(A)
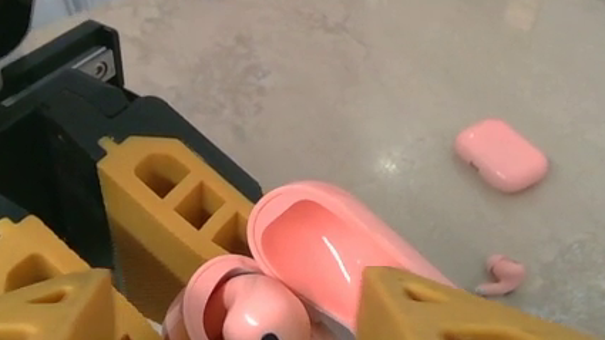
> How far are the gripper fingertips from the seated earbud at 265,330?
8 millimeters.
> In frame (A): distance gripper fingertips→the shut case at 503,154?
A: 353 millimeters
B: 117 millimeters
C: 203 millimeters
A: 353 millimeters
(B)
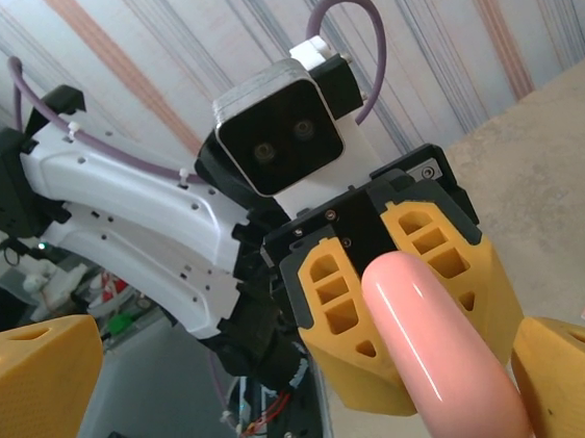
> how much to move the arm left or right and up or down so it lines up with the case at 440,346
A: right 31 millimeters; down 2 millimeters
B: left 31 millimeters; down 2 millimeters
A: right 31 millimeters; down 2 millimeters
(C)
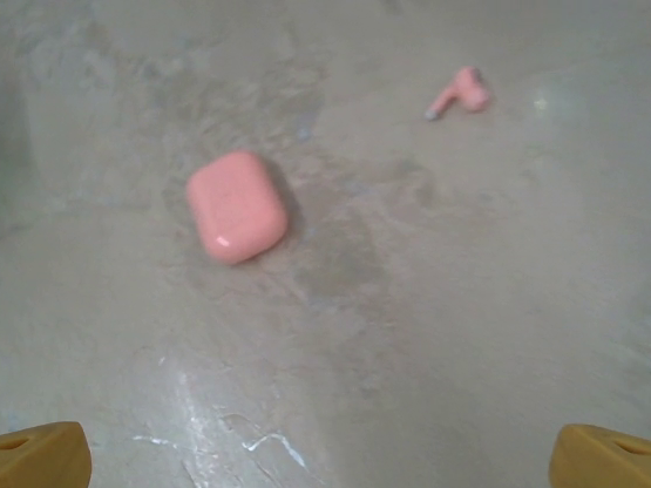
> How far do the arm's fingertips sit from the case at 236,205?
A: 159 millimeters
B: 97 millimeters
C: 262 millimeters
A: 159 millimeters
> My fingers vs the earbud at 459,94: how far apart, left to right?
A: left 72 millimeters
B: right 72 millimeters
B: right 72 millimeters
